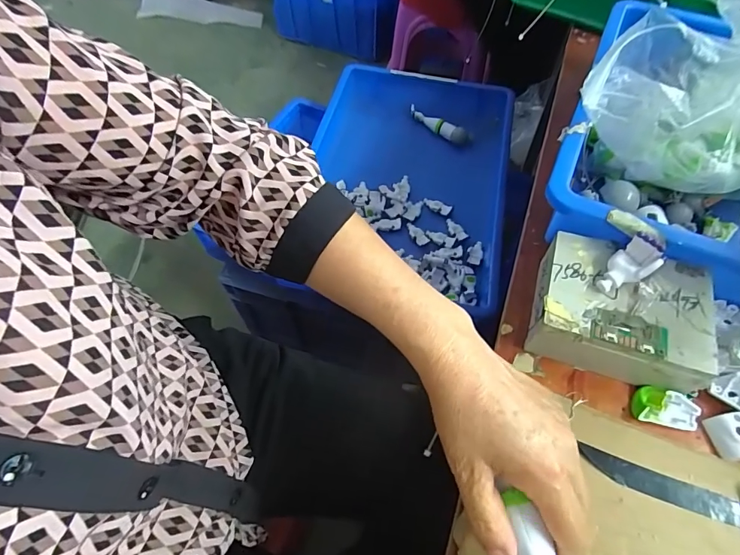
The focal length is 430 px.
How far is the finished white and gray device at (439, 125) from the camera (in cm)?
92.2
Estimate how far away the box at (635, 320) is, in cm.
34.2
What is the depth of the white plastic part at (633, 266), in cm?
32.1
